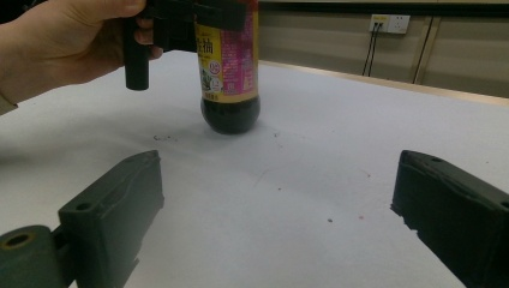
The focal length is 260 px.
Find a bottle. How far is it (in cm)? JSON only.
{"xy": [227, 48], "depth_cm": 24.1}
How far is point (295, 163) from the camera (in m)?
0.240
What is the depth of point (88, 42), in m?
0.229
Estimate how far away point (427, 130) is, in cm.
28.3
